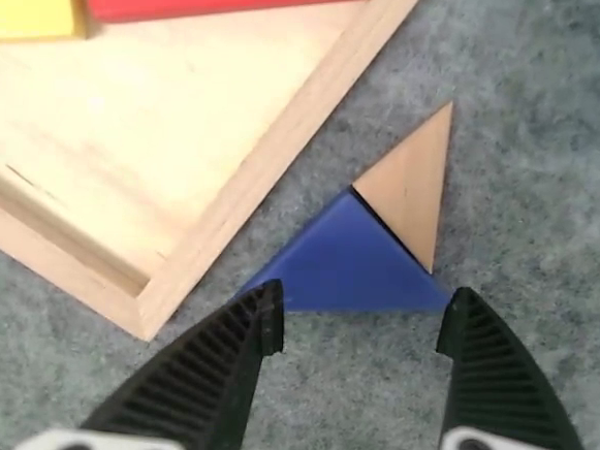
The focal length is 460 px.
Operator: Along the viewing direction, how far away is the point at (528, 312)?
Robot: About 14.5 centimetres from the camera.
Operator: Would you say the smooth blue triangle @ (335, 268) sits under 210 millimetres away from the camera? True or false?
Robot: true
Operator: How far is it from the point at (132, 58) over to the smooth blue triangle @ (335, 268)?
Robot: I'd say 7.7 centimetres.
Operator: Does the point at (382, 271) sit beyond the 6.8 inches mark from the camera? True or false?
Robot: false
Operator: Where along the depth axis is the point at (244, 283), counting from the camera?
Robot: It's roughly 13.9 centimetres from the lens.
